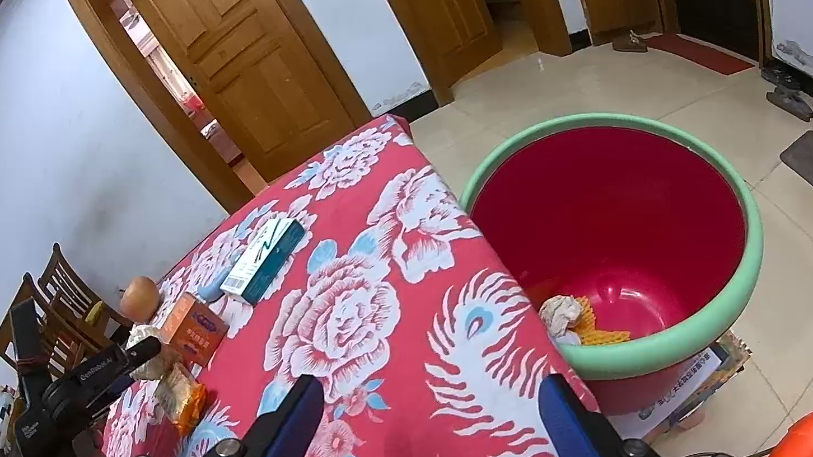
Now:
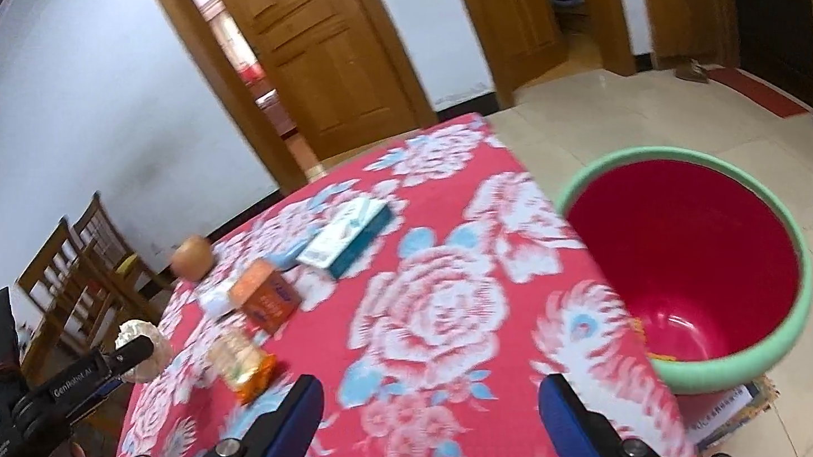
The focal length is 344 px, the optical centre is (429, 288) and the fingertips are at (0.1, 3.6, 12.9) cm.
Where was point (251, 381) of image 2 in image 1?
[185, 412]
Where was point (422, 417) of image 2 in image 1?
[326, 432]
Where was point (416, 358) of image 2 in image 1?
[320, 373]
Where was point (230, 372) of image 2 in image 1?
[169, 406]
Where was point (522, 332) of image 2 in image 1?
[416, 335]
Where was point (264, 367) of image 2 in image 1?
[194, 398]
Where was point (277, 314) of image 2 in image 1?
[204, 345]
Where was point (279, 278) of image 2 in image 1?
[204, 309]
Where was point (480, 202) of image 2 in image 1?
[382, 204]
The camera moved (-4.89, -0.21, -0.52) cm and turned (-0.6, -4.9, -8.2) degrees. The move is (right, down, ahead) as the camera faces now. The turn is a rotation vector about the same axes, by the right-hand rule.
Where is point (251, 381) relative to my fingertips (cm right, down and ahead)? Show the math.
Match in image 1: (185, 412)
Lens distortion: too large to triangulate
Estimated depth: about 22.7 cm
Right of the camera: about -13.4 cm
Down from the camera: about 7.0 cm
From the fingertips = (right, down, depth) - fingertips = (-13.4, 7.0, 22.7) - (0.1, 3.6, 12.9) = (-13.5, 3.4, 9.8) cm
Between the fingers? no
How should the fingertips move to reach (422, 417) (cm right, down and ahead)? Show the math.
Match in image 1: (326, 432)
Lens distortion: too large to triangulate
Estimated depth: about 18.2 cm
Right of the camera: about -0.4 cm
Down from the camera: about 7.1 cm
From the fingertips = (right, down, depth) - fingertips = (-0.4, 7.1, 18.2) - (0.1, 3.6, 12.9) = (-0.5, 3.5, 5.3) cm
Between the fingers? no
